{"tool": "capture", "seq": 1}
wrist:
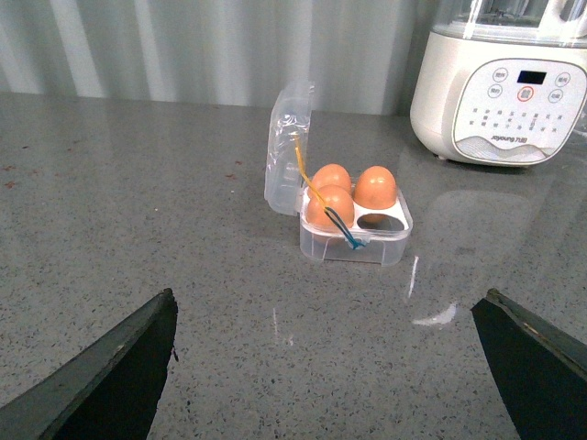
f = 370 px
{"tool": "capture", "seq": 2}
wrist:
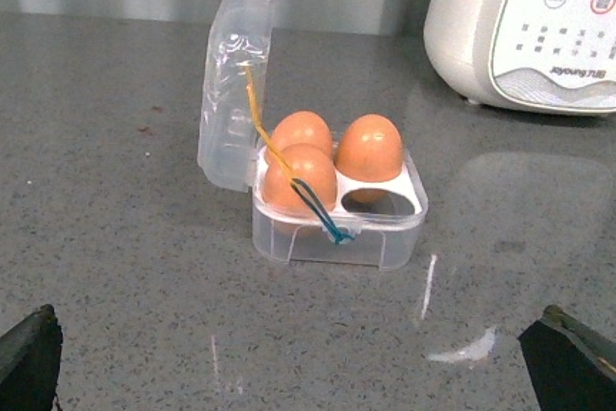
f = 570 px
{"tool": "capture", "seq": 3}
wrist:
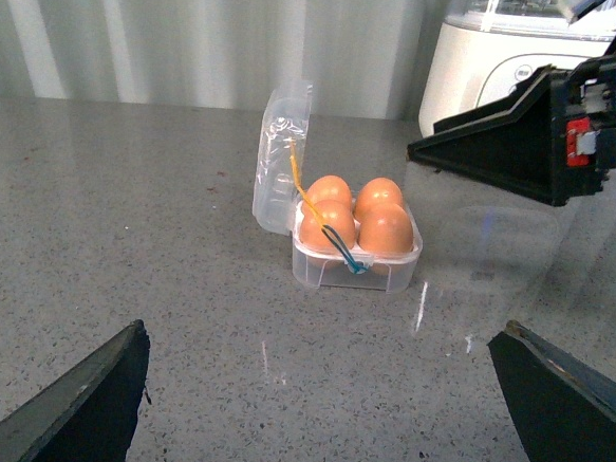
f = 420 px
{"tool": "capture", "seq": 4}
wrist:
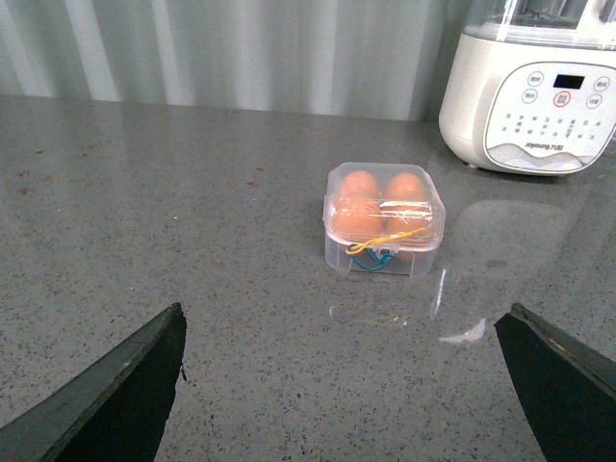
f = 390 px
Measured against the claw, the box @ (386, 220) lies right.
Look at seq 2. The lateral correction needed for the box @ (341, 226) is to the right.
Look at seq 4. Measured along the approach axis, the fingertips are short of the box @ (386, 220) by 7.7in.
